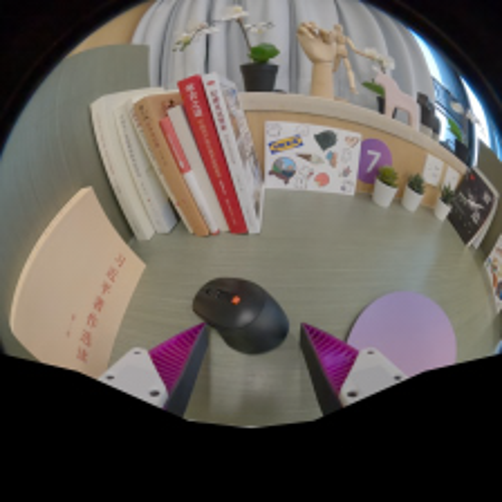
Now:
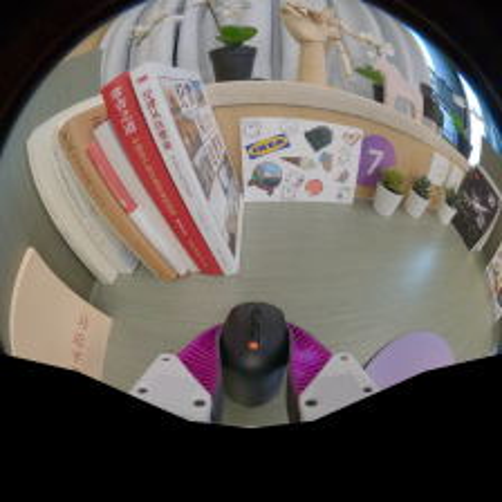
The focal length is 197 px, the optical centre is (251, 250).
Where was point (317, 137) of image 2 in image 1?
[324, 139]
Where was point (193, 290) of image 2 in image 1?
[222, 243]
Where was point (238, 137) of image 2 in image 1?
[263, 136]
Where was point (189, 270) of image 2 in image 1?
[220, 229]
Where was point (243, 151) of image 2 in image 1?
[266, 147]
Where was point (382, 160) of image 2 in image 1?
[379, 160]
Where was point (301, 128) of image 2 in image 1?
[311, 132]
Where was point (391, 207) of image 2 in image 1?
[387, 199]
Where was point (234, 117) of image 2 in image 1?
[260, 120]
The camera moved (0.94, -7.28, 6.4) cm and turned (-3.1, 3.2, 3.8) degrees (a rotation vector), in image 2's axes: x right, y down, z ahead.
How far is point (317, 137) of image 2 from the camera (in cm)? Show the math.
Same point in image 1: (324, 139)
Lens distortion: too large to triangulate
Estimated depth ≈ 27.0 cm
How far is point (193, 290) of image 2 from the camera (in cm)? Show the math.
Same point in image 1: (222, 243)
Lens distortion: small
Without the rotation = (222, 243) rotated by (3.1, -3.2, -3.8) degrees = (210, 235)
Shift in y = 235 - 290 = -55 px
Pixels from centre = 235 - 250 = -15 px
Depth = (focal length · move down - pixels from centre · move ahead) / shift = (197 · (-7.28) - (-15) · 6.4) / (-55) = (-1434.16 - (-96)) / (-55) = -1338.16 / (-55) = 24.3 cm
